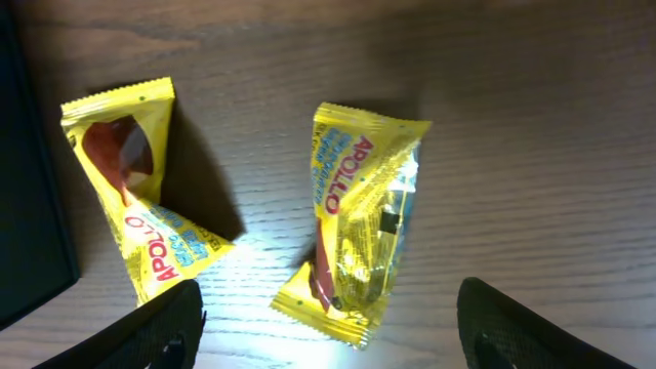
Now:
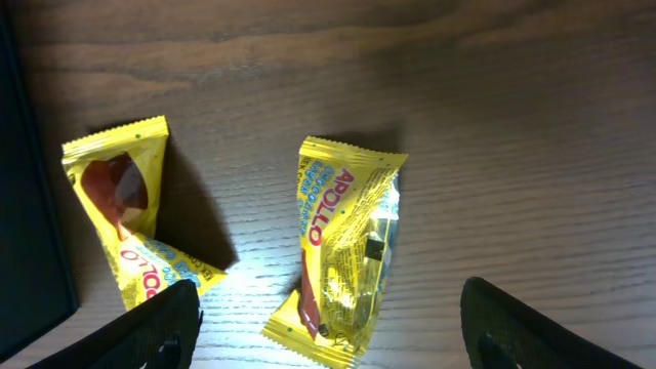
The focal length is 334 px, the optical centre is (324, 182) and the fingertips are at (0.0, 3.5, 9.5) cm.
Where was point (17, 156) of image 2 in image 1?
[12, 115]
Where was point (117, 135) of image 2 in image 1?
[120, 97]
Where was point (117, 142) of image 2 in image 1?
[120, 104]
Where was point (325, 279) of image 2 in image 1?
[340, 250]
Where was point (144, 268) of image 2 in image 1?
[149, 236]
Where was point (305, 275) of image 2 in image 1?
[321, 245]
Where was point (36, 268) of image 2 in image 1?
[34, 234]
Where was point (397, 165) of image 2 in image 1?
[419, 132]
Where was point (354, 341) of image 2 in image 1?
[367, 315]
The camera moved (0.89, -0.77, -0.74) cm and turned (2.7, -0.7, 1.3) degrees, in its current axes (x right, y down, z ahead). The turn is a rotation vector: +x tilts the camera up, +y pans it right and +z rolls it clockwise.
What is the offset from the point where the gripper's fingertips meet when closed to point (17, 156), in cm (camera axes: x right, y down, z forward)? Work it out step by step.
Same point in image 1: (12, 115)
Lens distortion: small
Without the rotation = (12, 115) rotated by (-2.7, 0.7, -1.3) degrees = (21, 139)
Parallax in y = 139 - 156 = -17 px
Pixels from centre = 139 - 182 = -43 px
Depth = (focal length · move down - pixels from centre · move ahead) / parallax = (334 · (-0.77) - (-43) · (-0.74)) / (-17) = (-257.18 - 31.82) / (-17) = -289 / (-17) = 17.0 cm
Right of the camera ≈ -15.8 cm
Down from the camera ≈ -1.4 cm
Offset = (right, down, depth) - fingertips = (-15.8, -1.4, 17.0) - (0.0, 3.5, 9.5) = (-15.8, -4.9, 7.5) cm
Between the fingers? no
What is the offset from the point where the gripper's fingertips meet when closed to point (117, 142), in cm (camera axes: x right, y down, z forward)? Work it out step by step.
Same point in image 1: (120, 104)
Lens distortion: small
Without the rotation = (120, 104) rotated by (-2.7, 0.7, -1.3) degrees = (126, 125)
Parallax in y = 125 - 142 = -17 px
Pixels from centre = 125 - 182 = -57 px
Depth = (focal length · move down - pixels from centre · move ahead) / parallax = (334 · (-0.77) - (-57) · (-0.74)) / (-17) = (-257.18 - 42.18) / (-17) = -299.36 / (-17) = 17.6 cm
Right of the camera ≈ -11.1 cm
Down from the camera ≈ -2.1 cm
Offset = (right, down, depth) - fingertips = (-11.1, -2.1, 17.6) - (0.0, 3.5, 9.5) = (-11.1, -5.6, 8.1) cm
Between the fingers? no
